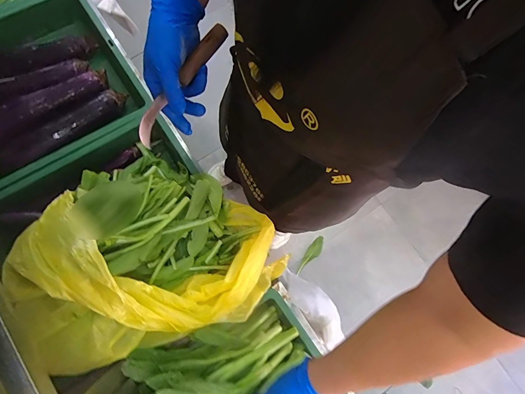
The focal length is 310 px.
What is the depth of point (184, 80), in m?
0.39
